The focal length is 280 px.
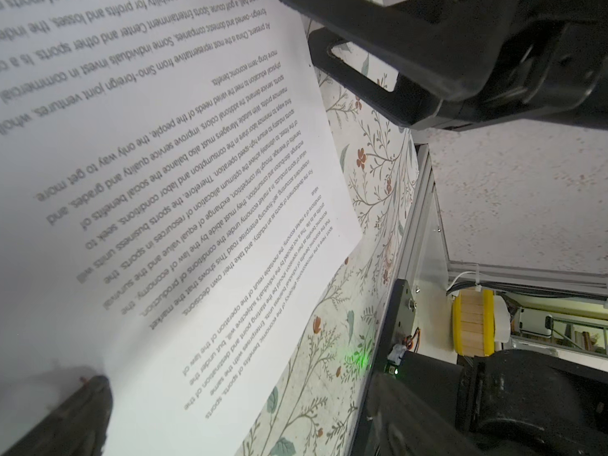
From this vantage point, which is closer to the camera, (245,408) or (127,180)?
(127,180)

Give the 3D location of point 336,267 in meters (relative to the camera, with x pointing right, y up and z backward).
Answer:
(0.022, -0.029, -0.227)

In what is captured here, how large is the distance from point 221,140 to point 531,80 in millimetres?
113

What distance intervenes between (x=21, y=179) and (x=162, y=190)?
0.148 feet

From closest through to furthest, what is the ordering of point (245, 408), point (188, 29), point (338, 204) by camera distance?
1. point (188, 29)
2. point (245, 408)
3. point (338, 204)

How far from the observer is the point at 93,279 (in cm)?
8.2

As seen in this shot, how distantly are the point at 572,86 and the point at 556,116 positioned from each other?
0.109ft

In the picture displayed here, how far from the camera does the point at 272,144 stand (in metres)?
0.161

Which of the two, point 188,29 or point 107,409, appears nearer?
point 107,409

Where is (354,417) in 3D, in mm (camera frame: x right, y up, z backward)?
(43, -162, -264)

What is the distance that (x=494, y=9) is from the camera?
0.090 metres

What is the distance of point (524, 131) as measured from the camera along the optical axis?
1.408 feet

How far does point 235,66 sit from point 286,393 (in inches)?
7.09

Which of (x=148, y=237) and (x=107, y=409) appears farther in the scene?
(x=148, y=237)

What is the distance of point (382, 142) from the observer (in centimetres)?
30.8

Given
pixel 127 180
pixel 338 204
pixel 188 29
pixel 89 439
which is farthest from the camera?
pixel 338 204

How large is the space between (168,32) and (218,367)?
14.2 centimetres

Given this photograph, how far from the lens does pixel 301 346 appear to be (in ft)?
0.619

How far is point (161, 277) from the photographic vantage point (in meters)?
0.103

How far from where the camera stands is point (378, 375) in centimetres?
9.9

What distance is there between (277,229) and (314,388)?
0.384 ft

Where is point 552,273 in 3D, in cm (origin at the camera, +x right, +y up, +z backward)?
(42.6, -7.6, -59.7)

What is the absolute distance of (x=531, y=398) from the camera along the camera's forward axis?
240mm
